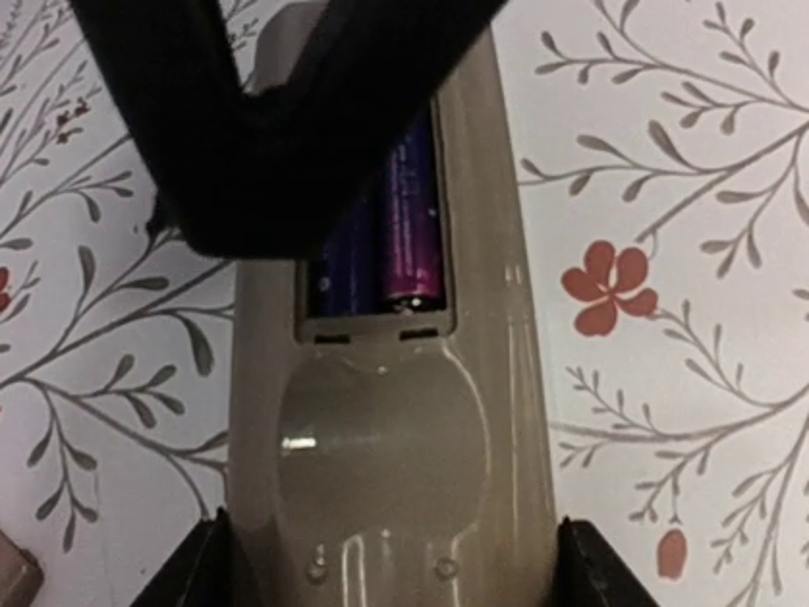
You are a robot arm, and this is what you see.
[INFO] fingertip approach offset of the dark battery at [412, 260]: 26 mm
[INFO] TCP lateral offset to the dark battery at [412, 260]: 3 mm to the right
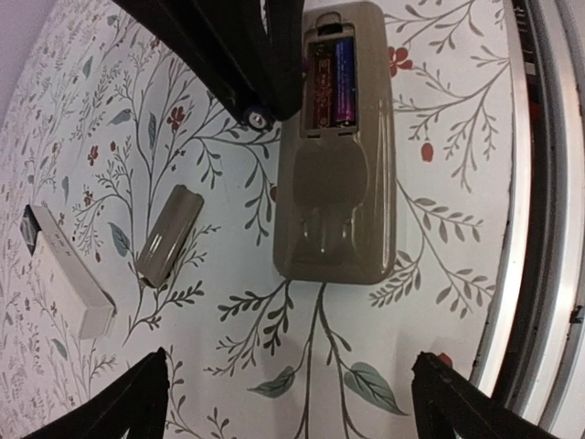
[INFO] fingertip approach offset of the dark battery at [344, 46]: 78 mm
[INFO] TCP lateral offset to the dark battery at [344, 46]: 23 mm to the right
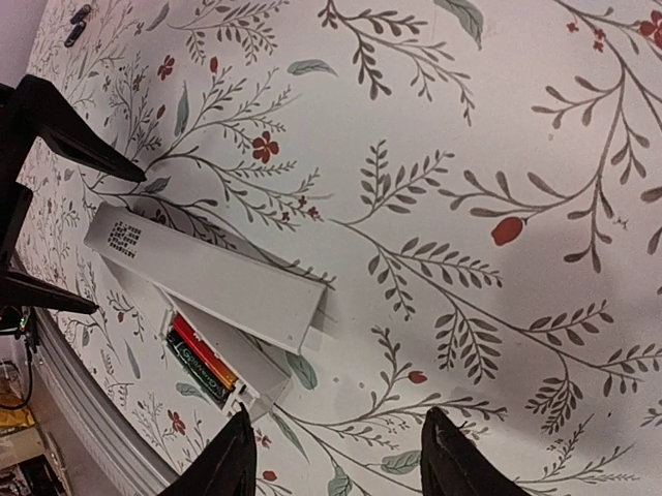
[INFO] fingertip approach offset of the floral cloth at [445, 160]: 49 mm
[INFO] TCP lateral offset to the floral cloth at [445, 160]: 36 mm to the right
